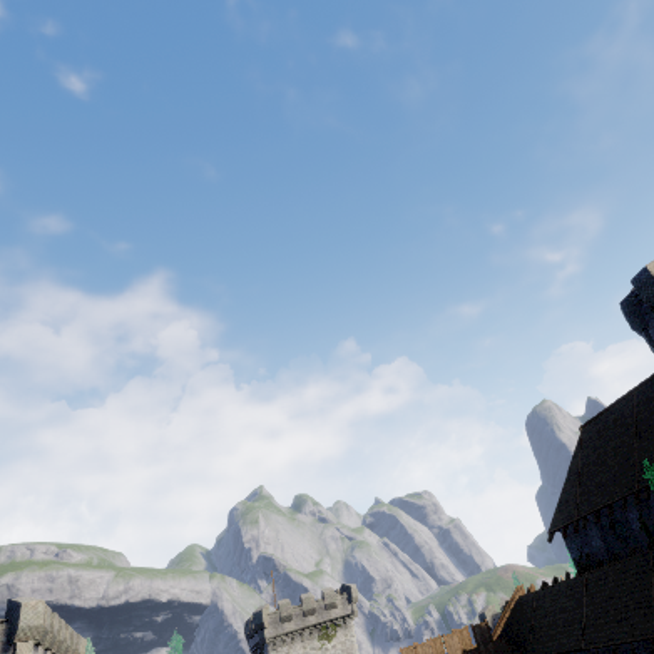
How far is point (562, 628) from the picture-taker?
32292 millimetres

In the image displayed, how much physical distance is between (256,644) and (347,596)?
11.0 meters

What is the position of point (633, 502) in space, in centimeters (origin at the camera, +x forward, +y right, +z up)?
(2926, 1729, -961)

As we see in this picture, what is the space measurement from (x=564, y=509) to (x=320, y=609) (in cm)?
3982

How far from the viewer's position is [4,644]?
3325 centimetres

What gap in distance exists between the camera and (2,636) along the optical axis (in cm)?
3341

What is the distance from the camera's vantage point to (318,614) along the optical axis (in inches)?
2599

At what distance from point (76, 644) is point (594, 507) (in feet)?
133

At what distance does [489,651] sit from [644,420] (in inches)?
695

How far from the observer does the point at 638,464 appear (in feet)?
95.5

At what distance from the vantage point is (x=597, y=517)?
104 ft

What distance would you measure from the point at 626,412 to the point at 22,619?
3594 cm

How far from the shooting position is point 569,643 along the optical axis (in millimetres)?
31162

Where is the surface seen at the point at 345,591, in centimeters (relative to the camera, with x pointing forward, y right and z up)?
(6765, 309, -3016)

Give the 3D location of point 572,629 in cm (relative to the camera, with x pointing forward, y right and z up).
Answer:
(3129, 1431, -1692)

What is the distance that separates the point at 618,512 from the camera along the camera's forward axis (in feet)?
101

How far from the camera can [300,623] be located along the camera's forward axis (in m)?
65.3
